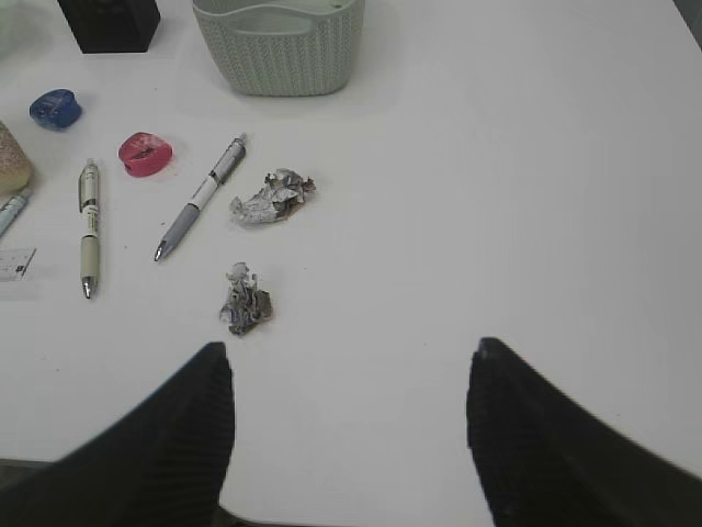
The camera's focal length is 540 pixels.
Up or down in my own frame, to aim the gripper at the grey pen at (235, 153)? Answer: down
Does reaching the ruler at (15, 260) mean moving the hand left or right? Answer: left
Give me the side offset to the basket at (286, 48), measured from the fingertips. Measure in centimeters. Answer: left by 4.6
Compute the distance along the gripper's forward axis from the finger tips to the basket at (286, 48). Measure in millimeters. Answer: 404
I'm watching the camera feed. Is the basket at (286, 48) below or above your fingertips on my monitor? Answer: Above
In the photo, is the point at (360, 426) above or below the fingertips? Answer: Below
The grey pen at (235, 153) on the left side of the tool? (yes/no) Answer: Yes
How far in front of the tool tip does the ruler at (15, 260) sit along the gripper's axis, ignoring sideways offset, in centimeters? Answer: 26.4
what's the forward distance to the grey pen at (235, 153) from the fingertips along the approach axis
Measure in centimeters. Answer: 36.8
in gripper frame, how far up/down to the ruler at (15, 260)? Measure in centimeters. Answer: down by 10.3
